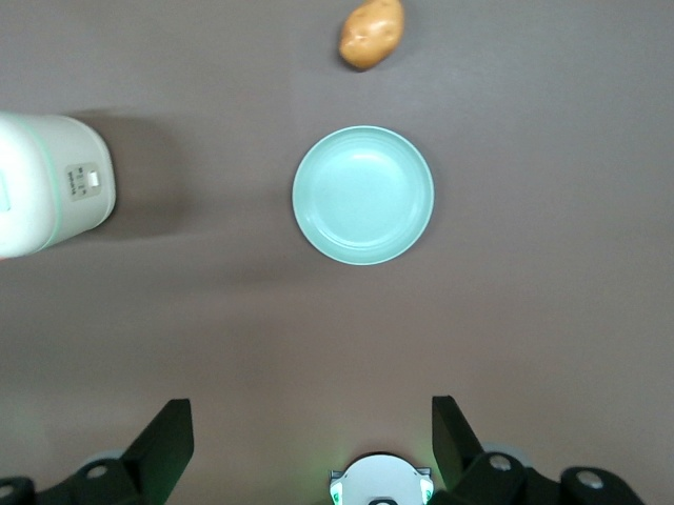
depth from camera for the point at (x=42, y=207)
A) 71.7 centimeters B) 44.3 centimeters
B
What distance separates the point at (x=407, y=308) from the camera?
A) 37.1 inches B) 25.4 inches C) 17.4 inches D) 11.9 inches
B
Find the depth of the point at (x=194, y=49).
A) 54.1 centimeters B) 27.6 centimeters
A
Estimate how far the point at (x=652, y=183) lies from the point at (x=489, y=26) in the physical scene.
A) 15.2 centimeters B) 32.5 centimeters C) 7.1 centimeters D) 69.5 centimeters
B
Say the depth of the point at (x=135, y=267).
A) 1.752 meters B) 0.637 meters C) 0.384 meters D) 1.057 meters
B
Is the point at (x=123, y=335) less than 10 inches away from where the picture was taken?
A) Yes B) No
B
